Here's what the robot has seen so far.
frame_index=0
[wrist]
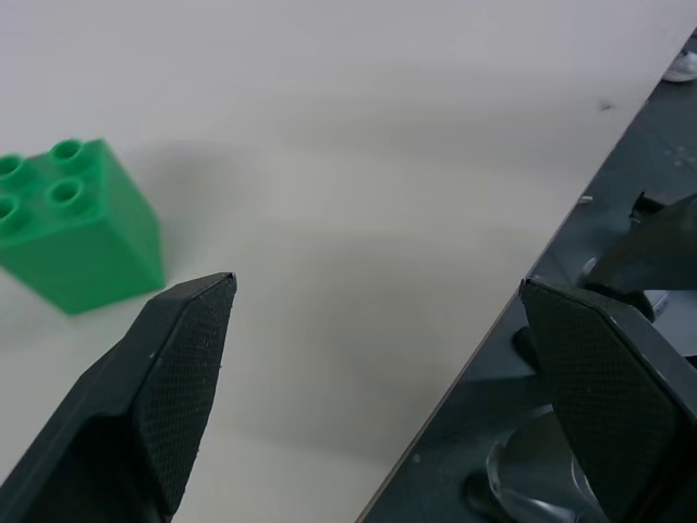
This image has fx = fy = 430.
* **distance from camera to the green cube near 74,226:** 11.7 cm
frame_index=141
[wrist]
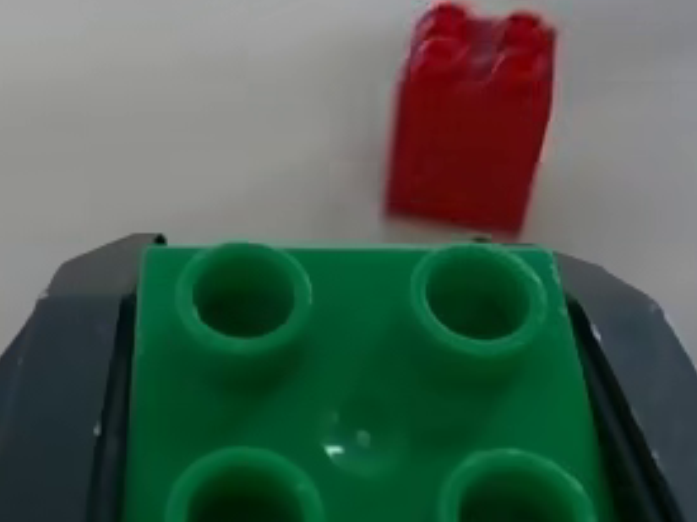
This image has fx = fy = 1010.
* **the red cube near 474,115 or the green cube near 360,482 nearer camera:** the green cube
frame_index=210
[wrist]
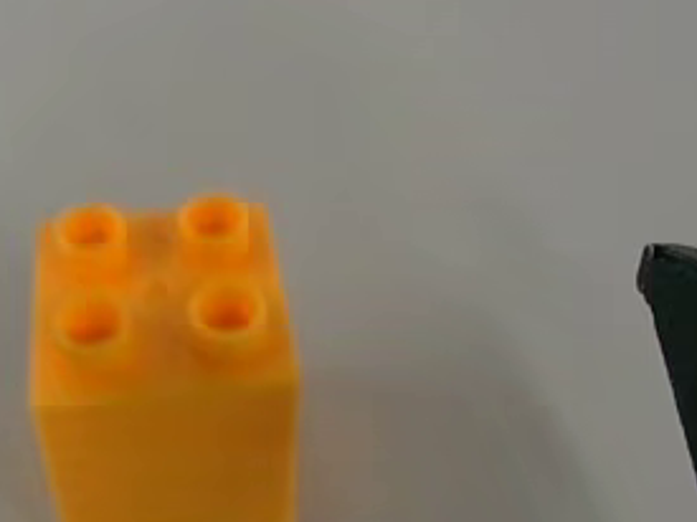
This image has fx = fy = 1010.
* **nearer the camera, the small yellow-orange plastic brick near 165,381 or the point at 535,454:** the small yellow-orange plastic brick near 165,381
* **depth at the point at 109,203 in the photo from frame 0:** 12.3 cm
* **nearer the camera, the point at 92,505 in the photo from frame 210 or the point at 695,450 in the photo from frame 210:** the point at 695,450 in the photo from frame 210
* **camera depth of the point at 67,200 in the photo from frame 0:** 12.1 cm
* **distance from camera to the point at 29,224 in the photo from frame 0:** 11.7 cm
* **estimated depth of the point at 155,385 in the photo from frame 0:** 6.1 cm
